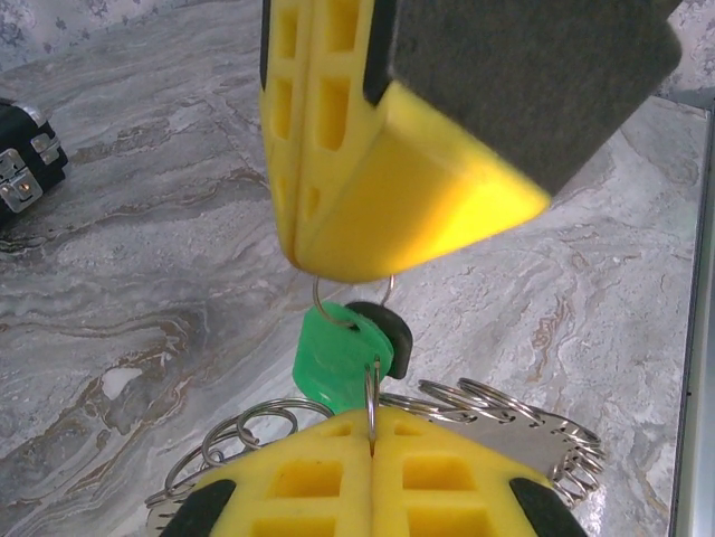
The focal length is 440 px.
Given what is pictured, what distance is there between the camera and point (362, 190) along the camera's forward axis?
0.196 ft

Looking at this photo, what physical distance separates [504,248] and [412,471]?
29.0 centimetres

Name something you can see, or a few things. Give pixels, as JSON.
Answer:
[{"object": "green key", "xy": [333, 361]}]

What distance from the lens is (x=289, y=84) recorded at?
7.7cm

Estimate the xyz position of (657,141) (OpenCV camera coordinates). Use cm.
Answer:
(30.9, -13.4, 45.4)

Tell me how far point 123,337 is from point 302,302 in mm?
113

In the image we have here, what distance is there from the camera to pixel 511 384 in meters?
0.26

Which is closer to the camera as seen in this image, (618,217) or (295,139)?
(295,139)

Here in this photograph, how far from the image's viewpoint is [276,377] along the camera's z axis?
25.9 cm

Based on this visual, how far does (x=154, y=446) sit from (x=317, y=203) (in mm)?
217

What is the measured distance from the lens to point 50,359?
25.9 centimetres

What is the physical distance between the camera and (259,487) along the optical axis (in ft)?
0.20

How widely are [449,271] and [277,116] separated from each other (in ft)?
0.83

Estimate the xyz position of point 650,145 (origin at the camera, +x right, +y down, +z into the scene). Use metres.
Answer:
(0.297, -0.127, 0.447)

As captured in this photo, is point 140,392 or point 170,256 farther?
point 170,256

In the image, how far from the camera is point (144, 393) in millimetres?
248

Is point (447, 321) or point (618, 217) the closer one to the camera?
point (447, 321)

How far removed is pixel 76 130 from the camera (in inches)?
16.41
